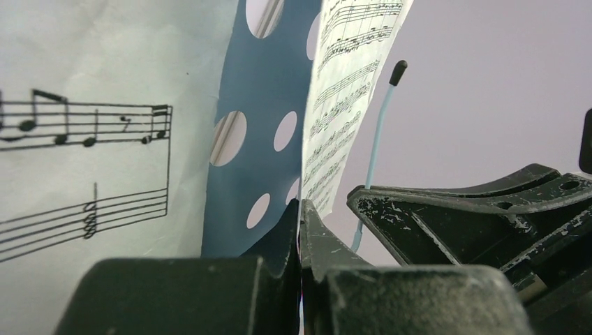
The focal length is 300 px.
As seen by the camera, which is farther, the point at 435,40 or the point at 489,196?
the point at 435,40

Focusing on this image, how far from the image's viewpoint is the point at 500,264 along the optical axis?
0.157 m

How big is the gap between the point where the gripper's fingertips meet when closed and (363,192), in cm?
4.2

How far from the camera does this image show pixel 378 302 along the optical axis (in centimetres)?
3.1

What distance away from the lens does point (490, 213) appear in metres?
0.161

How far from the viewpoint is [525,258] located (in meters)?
0.150

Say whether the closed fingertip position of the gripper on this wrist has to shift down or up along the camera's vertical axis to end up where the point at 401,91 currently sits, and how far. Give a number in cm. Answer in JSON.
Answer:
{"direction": "up", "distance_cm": 16.5}

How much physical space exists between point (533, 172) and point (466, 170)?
40.5 centimetres

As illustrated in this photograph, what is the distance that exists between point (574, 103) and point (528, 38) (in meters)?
0.128

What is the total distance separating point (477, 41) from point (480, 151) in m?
0.192

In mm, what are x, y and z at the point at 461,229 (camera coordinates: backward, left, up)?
(-165, -88, -34)

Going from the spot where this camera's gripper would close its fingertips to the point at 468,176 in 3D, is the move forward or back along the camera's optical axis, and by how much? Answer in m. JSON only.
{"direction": "forward", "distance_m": 0.401}

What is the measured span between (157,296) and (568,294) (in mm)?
184

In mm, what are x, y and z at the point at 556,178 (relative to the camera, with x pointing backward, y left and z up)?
(-167, -143, -6)

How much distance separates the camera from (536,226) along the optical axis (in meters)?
0.151

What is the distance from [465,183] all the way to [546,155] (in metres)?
0.130

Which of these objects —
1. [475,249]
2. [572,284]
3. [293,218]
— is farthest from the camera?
[475,249]

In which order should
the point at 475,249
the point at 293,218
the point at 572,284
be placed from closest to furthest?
1. the point at 293,218
2. the point at 572,284
3. the point at 475,249

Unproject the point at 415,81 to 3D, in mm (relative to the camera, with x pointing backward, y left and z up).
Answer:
(-567, -215, 163)

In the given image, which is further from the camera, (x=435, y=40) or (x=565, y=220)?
(x=435, y=40)

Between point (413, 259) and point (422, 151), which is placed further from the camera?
point (422, 151)

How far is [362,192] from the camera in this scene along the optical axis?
0.171 metres

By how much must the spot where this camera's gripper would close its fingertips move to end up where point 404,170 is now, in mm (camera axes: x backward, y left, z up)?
(-445, -204, 13)

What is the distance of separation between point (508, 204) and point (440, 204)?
3.3cm

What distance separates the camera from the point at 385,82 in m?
0.582

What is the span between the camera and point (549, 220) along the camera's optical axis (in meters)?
0.150

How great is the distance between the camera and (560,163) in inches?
19.40
